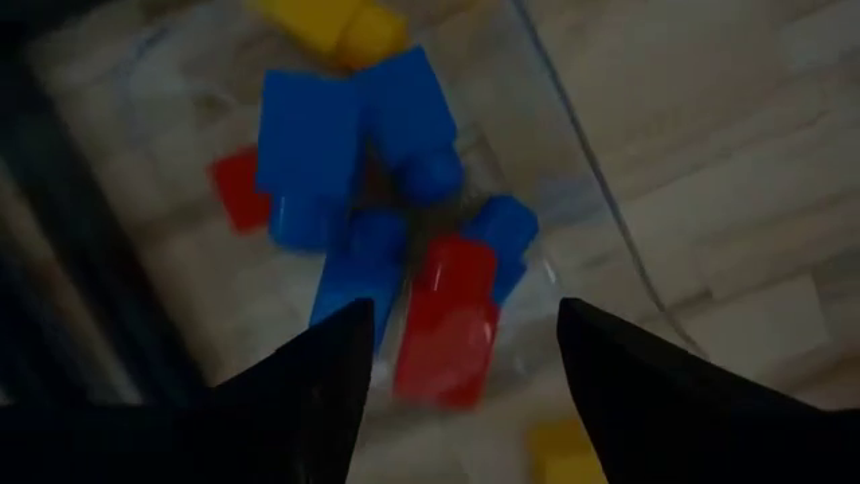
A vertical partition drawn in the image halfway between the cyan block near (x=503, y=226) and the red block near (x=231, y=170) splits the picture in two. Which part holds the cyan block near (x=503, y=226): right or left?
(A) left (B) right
B
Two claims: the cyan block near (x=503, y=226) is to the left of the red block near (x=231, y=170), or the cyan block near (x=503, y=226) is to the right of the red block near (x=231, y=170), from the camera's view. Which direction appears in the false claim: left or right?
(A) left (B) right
A
